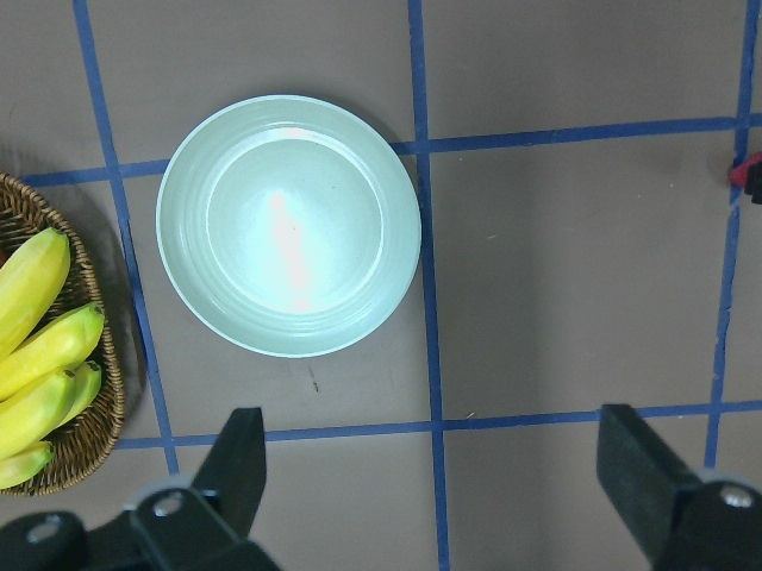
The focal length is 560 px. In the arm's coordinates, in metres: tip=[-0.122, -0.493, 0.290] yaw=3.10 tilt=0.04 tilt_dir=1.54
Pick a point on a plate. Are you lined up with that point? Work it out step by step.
Plate: at (289, 214)
Going straight down, the gripper lands at: (413, 248)
Gap right in the image ≈ -0.094 m
Gap up in the image ≈ 0.024 m
Image right, in the arm's axes = (cos(yaw), sin(yaw)) = (cos(3.10), sin(3.10)) = (-0.999, 0.042)
Image up, in the arm's axes = (-sin(yaw), cos(yaw)) = (-0.042, -0.999)
Move = gap right · image right + gap up · image up = -0.094 · (-0.999, 0.042) + 0.024 · (-0.042, -0.999) = (0.093, -0.028) m
New position = tip + move = (-0.122, -0.493) + (0.093, -0.028) = (-0.029, -0.521) m
Distance to move = √(0.093² + (-0.028)²) = 0.097 m
Lined up (within 0.02 m)? 0.097 ≥ 0.02, so no
